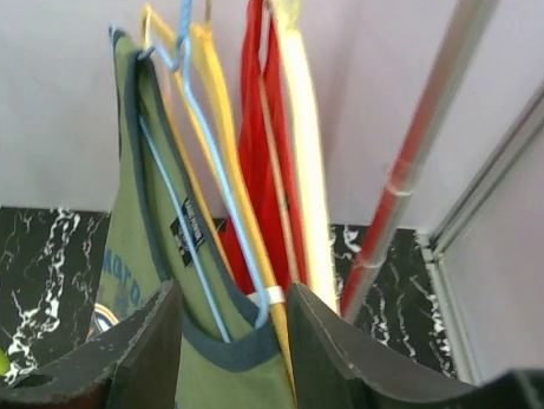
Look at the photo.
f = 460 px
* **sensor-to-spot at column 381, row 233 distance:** 40.4 centimetres
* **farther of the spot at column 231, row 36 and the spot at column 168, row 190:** the spot at column 231, row 36
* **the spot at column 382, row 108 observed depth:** 61.6 centimetres
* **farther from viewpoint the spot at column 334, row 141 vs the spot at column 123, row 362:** the spot at column 334, row 141
